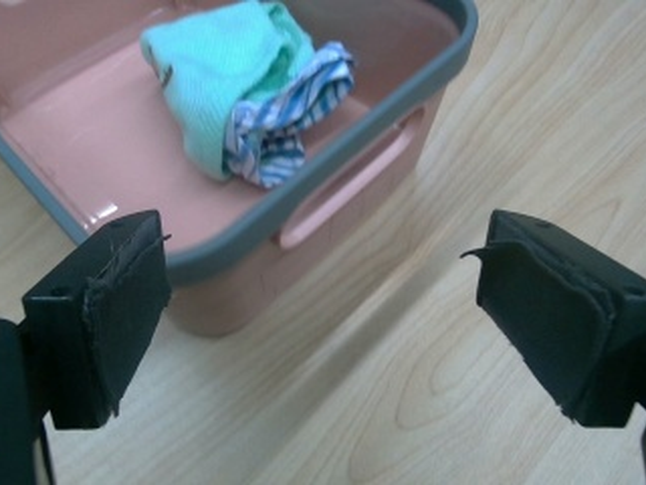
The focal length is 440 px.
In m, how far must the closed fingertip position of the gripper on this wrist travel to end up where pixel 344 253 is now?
0.118

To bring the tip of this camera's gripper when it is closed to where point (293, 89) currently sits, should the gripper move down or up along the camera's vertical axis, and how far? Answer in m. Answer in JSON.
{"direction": "up", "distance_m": 0.080}

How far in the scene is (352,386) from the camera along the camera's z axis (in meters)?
0.197

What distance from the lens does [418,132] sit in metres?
0.205

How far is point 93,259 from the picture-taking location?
7.7cm

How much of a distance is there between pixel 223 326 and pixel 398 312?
0.084m

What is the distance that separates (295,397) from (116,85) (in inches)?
9.64

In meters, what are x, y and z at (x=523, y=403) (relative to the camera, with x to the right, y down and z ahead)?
(0.086, 0.069, 0.194)

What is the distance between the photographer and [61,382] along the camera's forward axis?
0.069 m

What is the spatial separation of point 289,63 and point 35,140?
175 millimetres

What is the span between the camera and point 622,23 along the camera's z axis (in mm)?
334

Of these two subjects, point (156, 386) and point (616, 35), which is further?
point (616, 35)

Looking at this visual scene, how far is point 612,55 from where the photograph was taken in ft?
1.032

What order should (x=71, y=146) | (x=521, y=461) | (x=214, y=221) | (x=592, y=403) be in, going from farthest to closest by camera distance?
(x=71, y=146), (x=214, y=221), (x=521, y=461), (x=592, y=403)

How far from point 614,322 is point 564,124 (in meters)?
0.248

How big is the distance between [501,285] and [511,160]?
0.616 ft

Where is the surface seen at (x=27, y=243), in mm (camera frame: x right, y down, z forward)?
(-167, 1, 235)

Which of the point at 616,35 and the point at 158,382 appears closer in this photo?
the point at 158,382

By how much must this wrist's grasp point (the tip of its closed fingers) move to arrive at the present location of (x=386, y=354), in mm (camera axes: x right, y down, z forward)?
(27, 44, 90)

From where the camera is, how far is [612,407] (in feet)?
0.251

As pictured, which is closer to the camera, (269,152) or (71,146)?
(269,152)

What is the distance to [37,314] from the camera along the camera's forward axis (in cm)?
6.6

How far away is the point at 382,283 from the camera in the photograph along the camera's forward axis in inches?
8.76

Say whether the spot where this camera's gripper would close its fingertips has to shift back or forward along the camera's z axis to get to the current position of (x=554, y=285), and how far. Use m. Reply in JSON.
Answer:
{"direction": "back", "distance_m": 0.031}

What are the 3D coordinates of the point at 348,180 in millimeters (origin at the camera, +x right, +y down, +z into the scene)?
(11, -27, 192)

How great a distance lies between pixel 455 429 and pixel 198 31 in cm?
24.8

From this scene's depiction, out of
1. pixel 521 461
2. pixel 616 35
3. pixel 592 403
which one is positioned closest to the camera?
pixel 592 403
